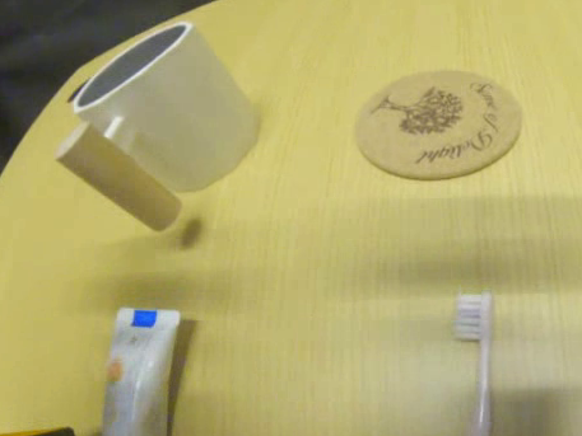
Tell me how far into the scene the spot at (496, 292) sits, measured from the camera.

Approximately 0.155 meters.

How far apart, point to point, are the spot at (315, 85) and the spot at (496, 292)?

My estimate is 0.205 meters.

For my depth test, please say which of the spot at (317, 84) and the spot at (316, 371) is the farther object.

the spot at (317, 84)

